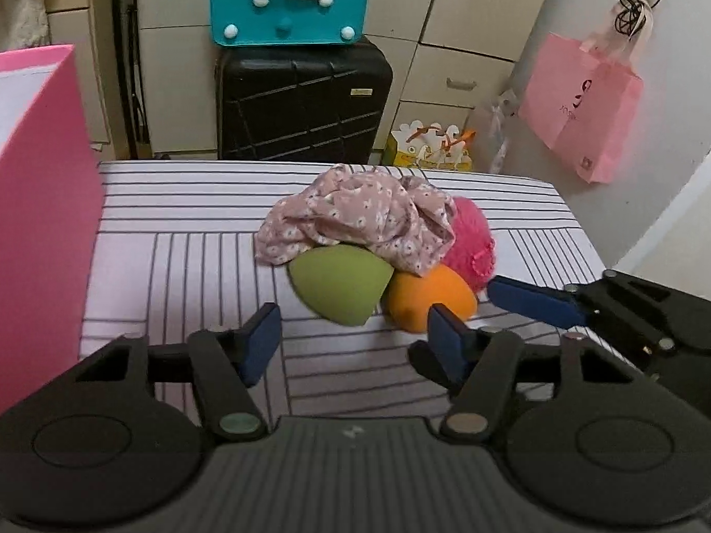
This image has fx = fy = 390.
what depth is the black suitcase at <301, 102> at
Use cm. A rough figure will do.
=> 72 centimeters
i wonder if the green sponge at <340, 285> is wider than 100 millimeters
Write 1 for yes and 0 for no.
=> 0
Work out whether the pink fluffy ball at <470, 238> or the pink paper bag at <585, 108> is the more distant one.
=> the pink paper bag
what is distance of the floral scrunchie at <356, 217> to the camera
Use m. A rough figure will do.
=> 0.17 meters
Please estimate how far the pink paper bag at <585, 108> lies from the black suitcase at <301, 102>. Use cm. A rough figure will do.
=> 61 centimeters
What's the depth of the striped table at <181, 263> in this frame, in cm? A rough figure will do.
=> 20 centimeters
